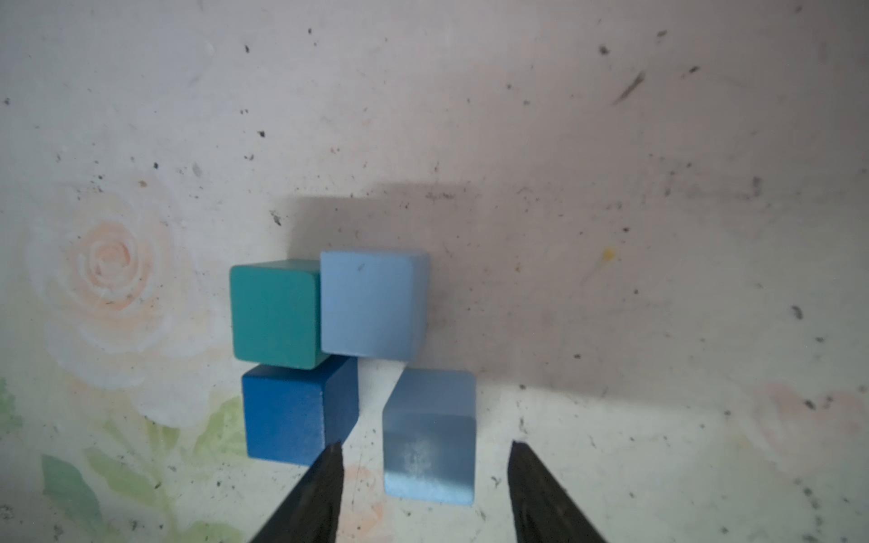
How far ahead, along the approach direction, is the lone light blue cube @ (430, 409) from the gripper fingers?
7 millimeters
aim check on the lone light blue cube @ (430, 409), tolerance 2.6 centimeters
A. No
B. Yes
B. Yes
